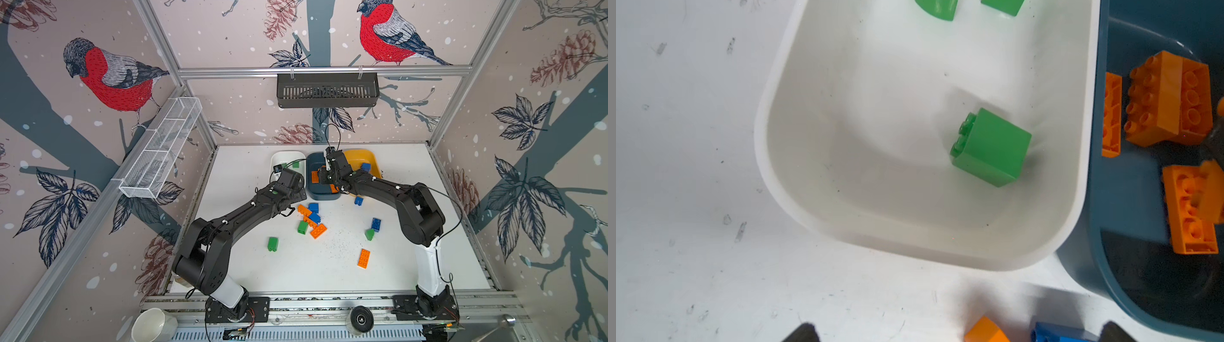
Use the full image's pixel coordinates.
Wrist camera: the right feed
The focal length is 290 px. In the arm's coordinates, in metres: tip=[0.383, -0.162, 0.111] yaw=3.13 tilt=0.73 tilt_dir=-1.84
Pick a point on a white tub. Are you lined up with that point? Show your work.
White tub: at (795, 52)
Going straight down, the gripper lands at: (920, 291)
Error right in the picture ≈ -0.070 m
Error up in the picture ≈ 0.114 m
Picture right, in the arm's axes = (cos(yaw), sin(yaw)) = (cos(3.13), sin(3.13)) = (-1.000, 0.012)
Picture up, in the arm's axes = (-sin(yaw), cos(yaw)) = (-0.012, -1.000)
Move = error right × picture right + error up × picture up = -0.070 × (-1.000, 0.012) + 0.114 × (-0.012, -1.000) = (0.069, -0.115) m
Target = tip + move = (0.383, -0.162) + (0.069, -0.115) = (0.452, -0.277) m
Distance to move = √(0.069² + (-0.115)²) = 0.134 m
Lined up (within 0.02 m)? 0.134 ≥ 0.02, so no
